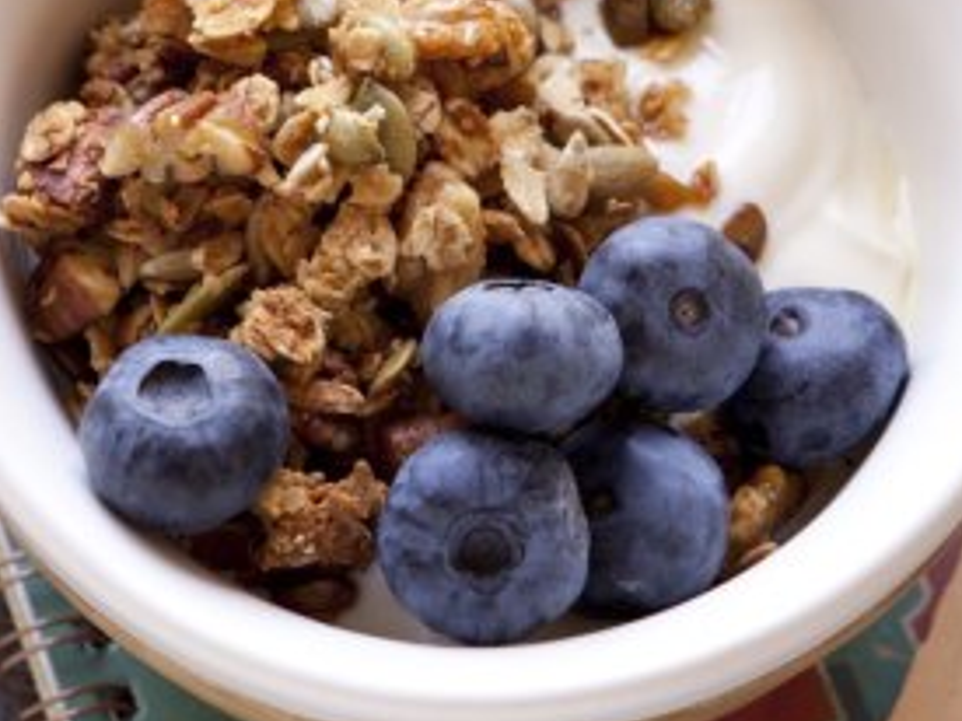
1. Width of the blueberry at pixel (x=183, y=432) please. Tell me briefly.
My estimate is 1.7 centimetres.
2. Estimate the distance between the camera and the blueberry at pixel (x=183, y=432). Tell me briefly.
It's about 30.2 centimetres away.
